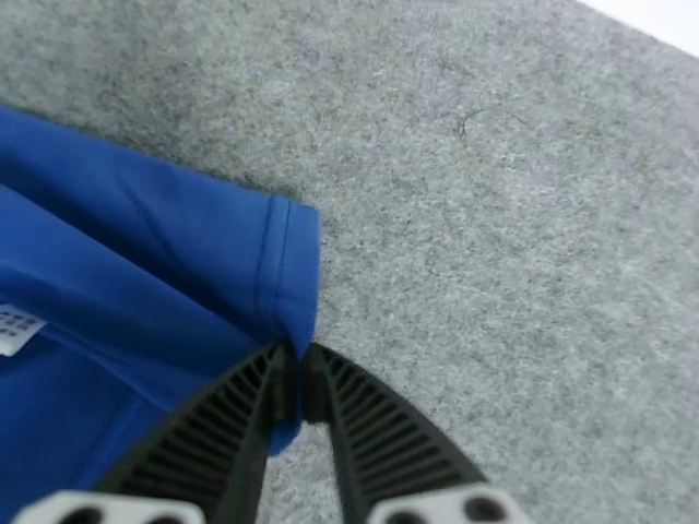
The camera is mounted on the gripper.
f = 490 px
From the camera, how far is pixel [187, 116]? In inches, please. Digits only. 7.5
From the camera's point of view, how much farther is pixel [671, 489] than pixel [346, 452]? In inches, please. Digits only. 3.2
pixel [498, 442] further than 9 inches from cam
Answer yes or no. no
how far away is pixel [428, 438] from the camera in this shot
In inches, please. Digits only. 3.6
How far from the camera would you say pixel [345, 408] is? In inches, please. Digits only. 4.0
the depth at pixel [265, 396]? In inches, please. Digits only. 4.2
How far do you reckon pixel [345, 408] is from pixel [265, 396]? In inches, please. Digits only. 0.7
